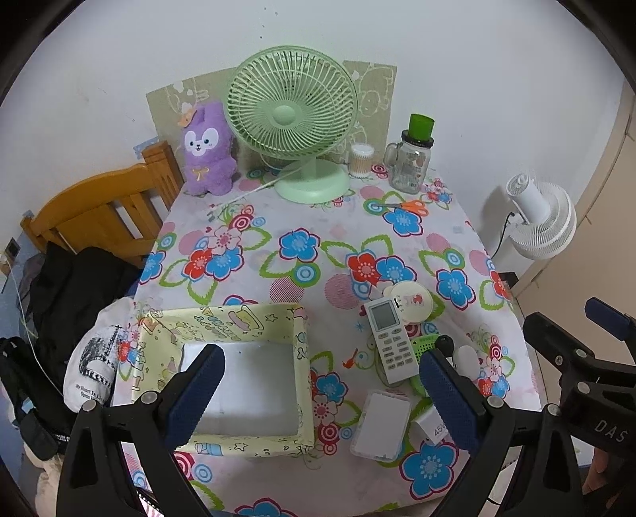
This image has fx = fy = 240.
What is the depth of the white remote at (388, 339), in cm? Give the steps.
Physical span: about 4.3 cm
Edge pixels: (376, 344), (407, 334)
Span in the image = sqrt((407 - 376)^2 + (344 - 334)^2) = 33 px
Distance = focal length * physical span / span in the image = 240 * 4.3 / 33 = 31.3 cm
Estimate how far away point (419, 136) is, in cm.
41.1
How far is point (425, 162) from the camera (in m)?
0.451
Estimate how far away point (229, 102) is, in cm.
29.5
